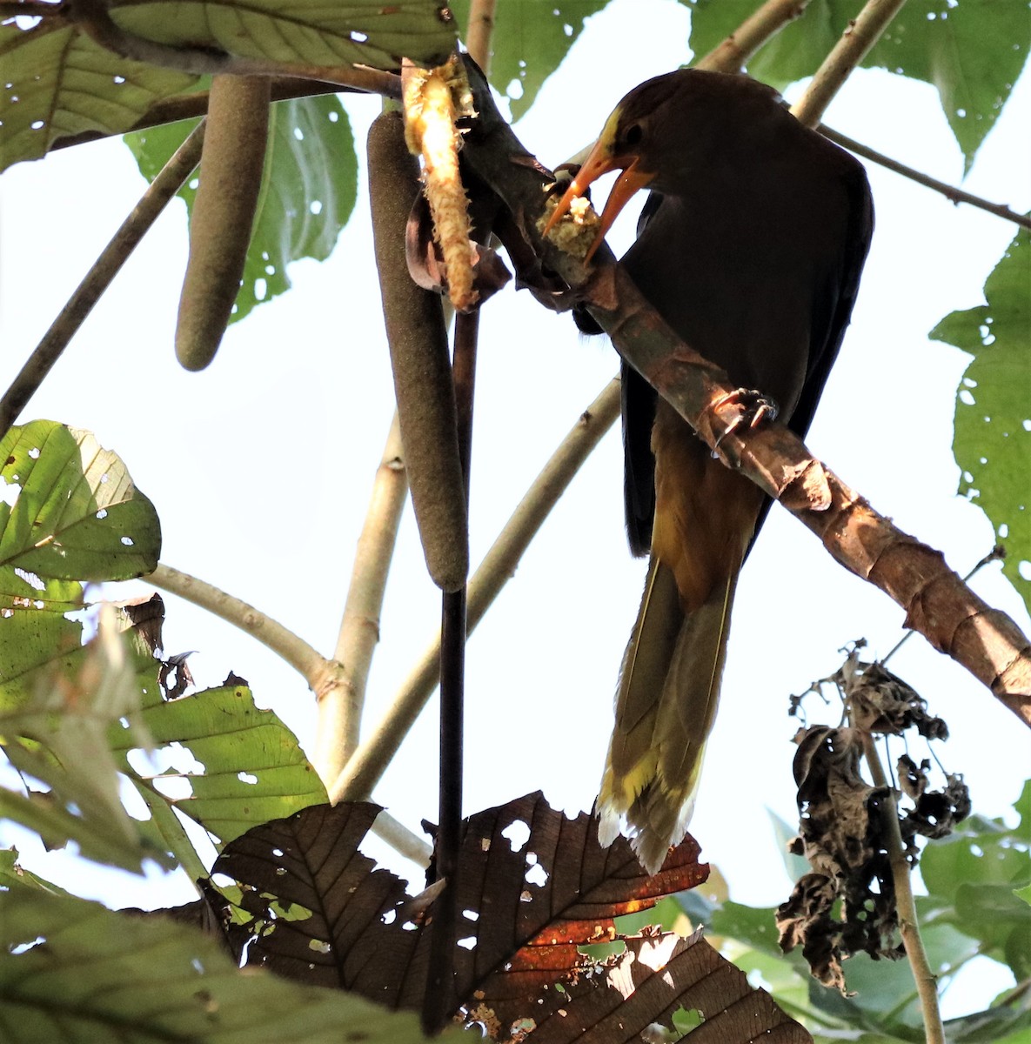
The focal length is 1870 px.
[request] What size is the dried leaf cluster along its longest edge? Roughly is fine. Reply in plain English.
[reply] Judging from the image, the dried leaf cluster is about 13 cm long.
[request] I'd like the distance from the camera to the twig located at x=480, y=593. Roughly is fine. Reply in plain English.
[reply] From the viewpoint of this photo, the twig located at x=480, y=593 is 82 cm away.
